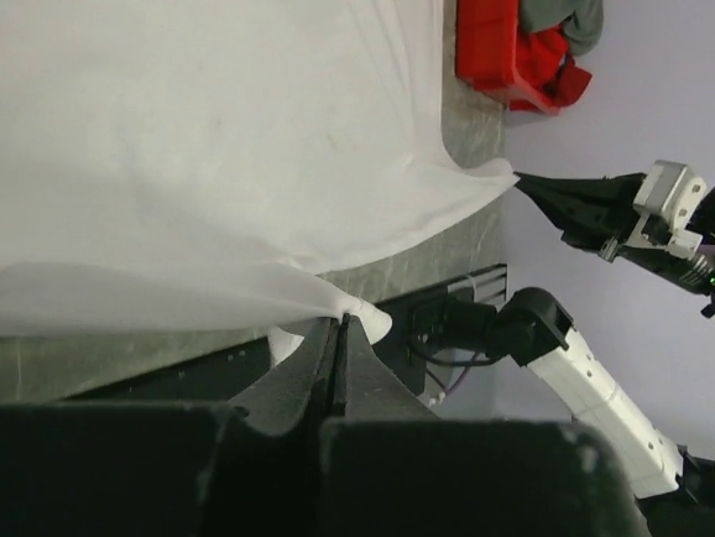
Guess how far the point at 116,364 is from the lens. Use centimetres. 26.6 centimeters.
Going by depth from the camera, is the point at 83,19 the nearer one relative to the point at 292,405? Nope.
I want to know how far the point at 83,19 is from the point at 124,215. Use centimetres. 9.7 centimeters.
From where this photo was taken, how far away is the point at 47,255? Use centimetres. 23.1 centimeters.
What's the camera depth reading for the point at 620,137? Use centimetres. 75.7 centimeters.
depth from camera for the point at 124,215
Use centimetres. 26.2 centimeters.
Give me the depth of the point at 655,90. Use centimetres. 72.4 centimeters.
